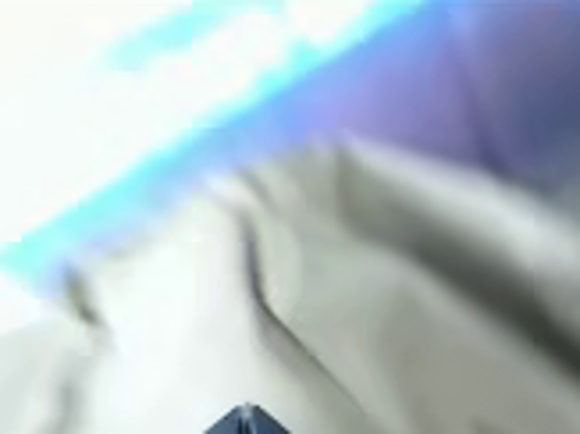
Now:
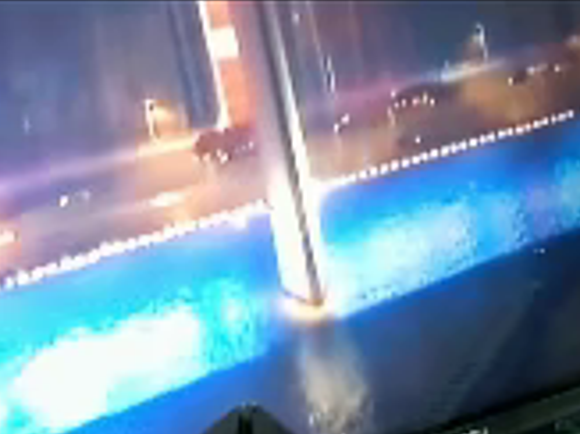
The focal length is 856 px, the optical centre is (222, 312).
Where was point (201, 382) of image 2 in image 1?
out of view
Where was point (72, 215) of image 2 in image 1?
out of view
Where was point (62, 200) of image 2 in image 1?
out of view
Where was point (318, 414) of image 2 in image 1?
out of view
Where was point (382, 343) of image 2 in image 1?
out of view
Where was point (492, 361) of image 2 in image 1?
out of view
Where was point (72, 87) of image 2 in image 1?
out of view
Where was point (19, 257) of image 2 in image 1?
out of view
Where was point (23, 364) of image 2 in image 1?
out of view
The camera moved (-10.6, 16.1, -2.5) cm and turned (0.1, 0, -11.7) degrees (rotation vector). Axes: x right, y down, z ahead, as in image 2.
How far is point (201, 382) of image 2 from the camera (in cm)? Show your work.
Match in image 1: out of view, so can't triangulate
Depth ≈ 35.2 cm
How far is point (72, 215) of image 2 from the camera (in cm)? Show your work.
Match in image 1: out of view, so can't triangulate
Depth ≈ 32.3 cm
